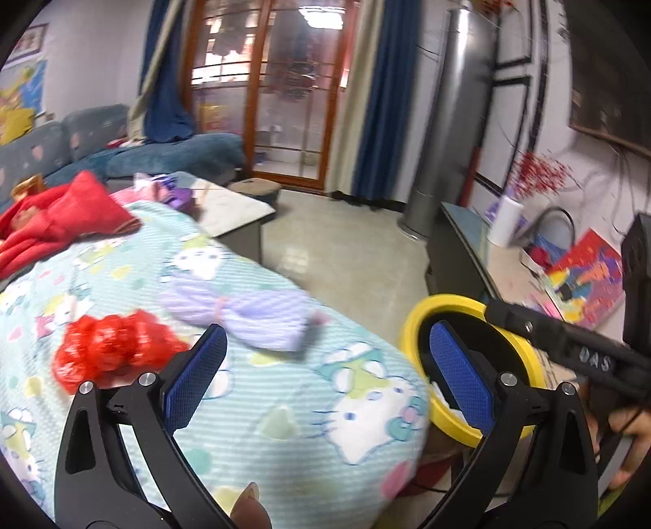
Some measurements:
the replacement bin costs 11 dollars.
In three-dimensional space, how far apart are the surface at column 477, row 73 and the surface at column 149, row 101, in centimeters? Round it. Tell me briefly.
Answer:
Estimated: 272 cm.
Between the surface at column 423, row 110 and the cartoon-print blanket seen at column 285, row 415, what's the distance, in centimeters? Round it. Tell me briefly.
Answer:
roughly 213 cm
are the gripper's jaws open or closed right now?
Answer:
the gripper is open.
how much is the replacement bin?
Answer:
it costs 11 dollars.
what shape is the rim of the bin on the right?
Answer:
the bin's rim is round.
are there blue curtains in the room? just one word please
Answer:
yes
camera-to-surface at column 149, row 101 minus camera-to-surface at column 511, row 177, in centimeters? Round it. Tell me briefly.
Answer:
The surface at column 149, row 101 is 47 cm farther back.
